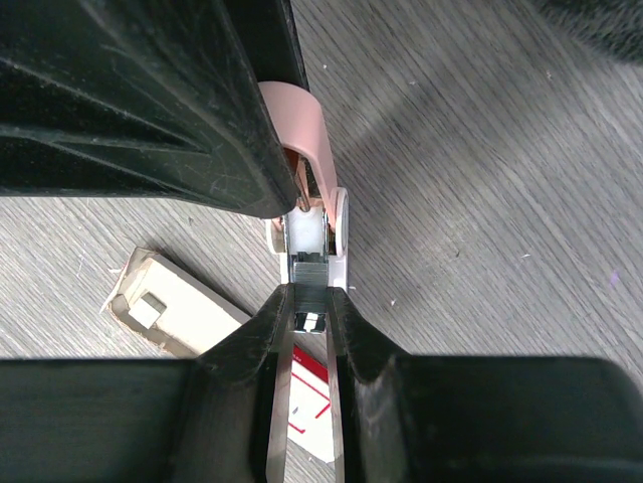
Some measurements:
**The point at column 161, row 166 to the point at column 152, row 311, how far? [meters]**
Roughly 0.124 meters

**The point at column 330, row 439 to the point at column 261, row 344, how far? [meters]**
Roughly 0.122 meters

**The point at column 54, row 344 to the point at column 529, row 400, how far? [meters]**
Roughly 0.245 meters

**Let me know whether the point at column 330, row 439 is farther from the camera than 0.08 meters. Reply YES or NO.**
YES

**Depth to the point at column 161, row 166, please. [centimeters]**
Roughly 8.0 centimeters

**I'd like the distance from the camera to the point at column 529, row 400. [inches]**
Roughly 1.3 inches

